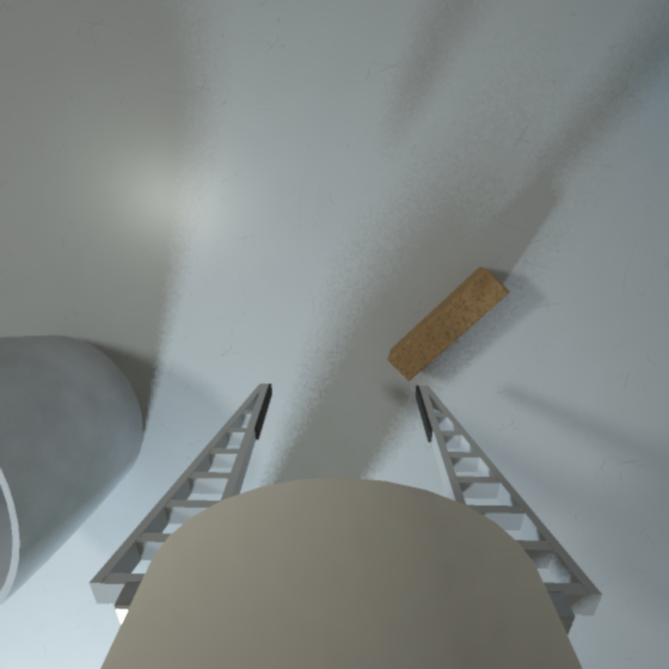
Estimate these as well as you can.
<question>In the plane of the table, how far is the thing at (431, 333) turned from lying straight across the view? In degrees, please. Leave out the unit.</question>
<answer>46</answer>
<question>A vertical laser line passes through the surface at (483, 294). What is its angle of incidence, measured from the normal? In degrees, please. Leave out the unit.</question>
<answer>0</answer>
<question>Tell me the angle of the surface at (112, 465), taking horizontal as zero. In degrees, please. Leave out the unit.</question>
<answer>81</answer>
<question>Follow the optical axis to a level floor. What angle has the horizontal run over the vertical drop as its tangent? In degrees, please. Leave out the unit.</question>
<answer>16</answer>
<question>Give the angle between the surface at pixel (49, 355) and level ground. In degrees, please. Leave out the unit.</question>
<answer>81</answer>
